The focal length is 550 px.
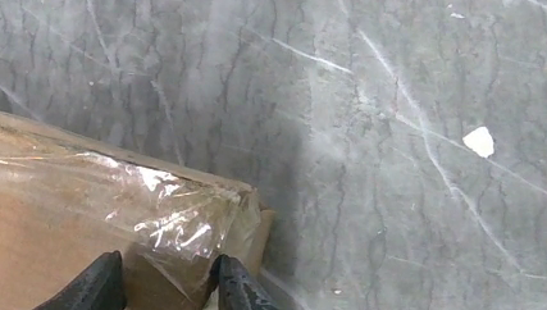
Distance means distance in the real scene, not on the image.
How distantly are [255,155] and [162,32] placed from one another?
0.209ft

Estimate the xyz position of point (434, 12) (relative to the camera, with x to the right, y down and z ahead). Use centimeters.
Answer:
(5.4, -4.9, 20.4)

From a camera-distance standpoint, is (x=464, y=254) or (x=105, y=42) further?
(x=105, y=42)

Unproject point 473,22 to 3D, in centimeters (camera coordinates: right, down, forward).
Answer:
(6.6, -4.4, 20.2)

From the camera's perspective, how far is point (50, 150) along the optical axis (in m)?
0.159

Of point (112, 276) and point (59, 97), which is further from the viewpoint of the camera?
point (59, 97)

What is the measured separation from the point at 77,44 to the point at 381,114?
0.127 meters

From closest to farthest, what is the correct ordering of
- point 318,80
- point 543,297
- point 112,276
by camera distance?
1. point 112,276
2. point 543,297
3. point 318,80

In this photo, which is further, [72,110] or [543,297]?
[72,110]

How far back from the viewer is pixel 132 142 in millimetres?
218

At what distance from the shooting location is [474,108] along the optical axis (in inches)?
7.77

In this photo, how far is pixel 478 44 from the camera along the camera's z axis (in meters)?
0.200

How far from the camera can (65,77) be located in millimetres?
228

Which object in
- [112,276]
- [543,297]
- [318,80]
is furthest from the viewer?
[318,80]

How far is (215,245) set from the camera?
0.480 ft

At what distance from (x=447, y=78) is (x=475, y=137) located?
0.022 m

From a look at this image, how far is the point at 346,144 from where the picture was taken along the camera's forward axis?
203 millimetres

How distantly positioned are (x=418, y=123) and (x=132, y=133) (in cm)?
10.7

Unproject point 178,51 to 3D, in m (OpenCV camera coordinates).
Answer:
(-0.038, -0.041, 0.220)

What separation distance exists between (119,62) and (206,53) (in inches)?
1.47

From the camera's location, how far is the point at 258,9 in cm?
21.6

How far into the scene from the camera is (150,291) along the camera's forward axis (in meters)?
0.148

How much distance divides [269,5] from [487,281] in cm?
12.4
